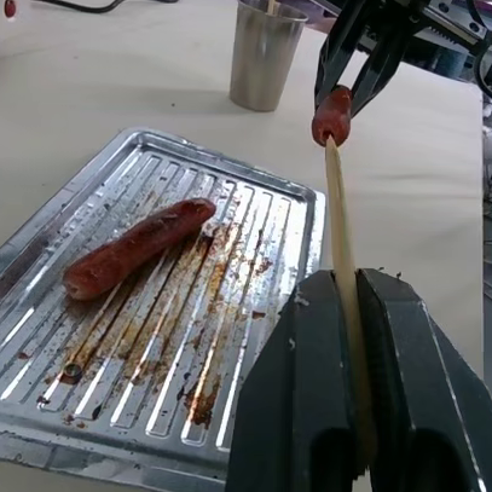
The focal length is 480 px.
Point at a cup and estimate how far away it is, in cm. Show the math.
Location: (262, 52)
Edges: (233, 46), (292, 56)
Span in pixels = √((292 - 233)² + (56 - 46)²) = 60 px
Actual span ≈ 5.3 cm
Distance from the camera = focal length × actual span / span in pixels = 480 × 5.3 / 60 = 42.4 cm
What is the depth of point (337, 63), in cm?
28.9
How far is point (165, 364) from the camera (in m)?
0.19
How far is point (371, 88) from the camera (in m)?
0.29
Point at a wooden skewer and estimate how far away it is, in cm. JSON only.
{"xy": [339, 249], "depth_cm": 10.4}
